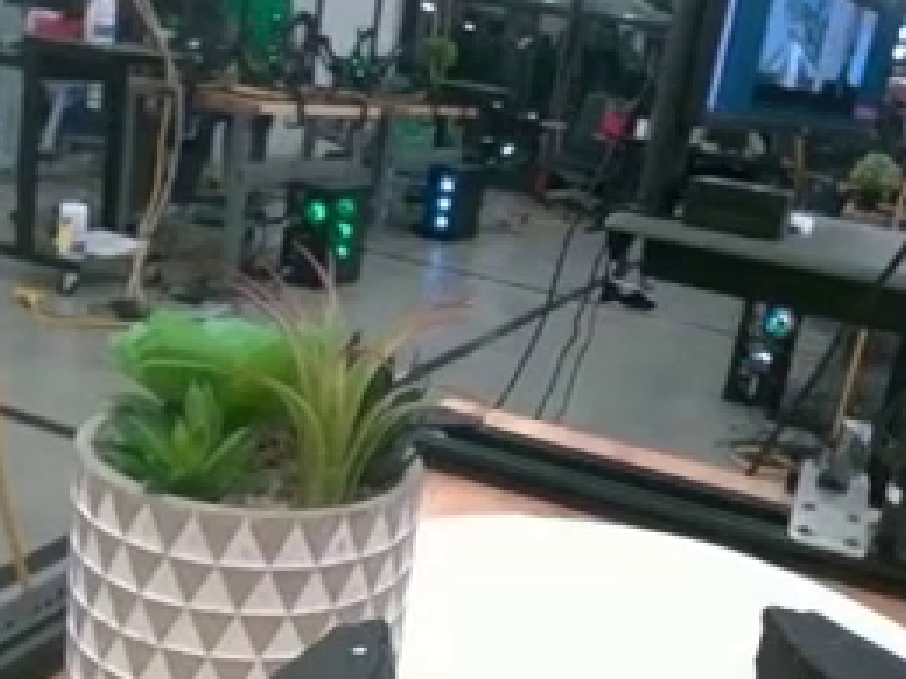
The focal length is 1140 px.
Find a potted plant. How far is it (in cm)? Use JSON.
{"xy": [246, 491], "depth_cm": 41.0}
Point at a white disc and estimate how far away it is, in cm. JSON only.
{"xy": [578, 621], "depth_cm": 61.8}
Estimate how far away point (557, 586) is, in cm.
65.8
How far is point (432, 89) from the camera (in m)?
5.256
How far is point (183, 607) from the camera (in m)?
0.387
